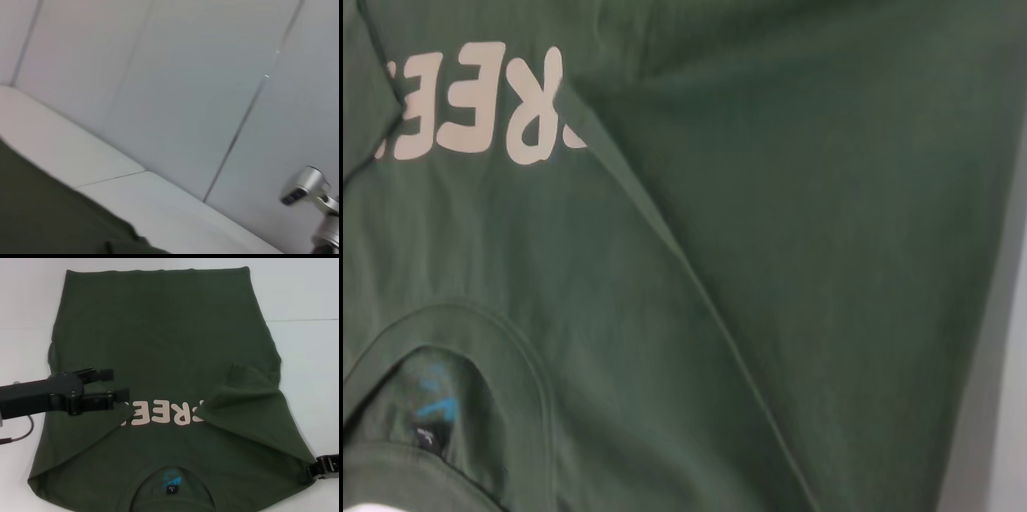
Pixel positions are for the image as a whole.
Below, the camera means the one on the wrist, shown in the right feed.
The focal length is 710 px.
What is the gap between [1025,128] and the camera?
0.203 m

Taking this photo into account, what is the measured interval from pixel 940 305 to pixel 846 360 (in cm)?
3.3

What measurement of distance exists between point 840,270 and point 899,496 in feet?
0.228

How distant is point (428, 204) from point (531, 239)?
2.96 inches

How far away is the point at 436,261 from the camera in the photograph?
340 millimetres

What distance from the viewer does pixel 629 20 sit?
29.6cm

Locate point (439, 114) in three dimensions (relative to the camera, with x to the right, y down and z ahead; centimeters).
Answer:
(-12.2, -7.0, 35.7)

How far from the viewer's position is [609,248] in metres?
0.282

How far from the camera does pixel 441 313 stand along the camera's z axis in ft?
1.086

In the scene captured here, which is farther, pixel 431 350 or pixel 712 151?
pixel 431 350

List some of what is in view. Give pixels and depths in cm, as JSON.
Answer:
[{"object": "shirt", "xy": [804, 210], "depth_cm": 23.6}]

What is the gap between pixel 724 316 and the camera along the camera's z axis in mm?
246

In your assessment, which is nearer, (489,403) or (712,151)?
(712,151)

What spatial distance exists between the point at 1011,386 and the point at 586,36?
0.714 feet

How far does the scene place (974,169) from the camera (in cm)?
20.9

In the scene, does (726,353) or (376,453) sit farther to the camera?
(376,453)

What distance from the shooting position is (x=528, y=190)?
1.029ft

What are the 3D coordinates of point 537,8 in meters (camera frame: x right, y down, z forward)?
(-0.068, -0.114, 0.330)
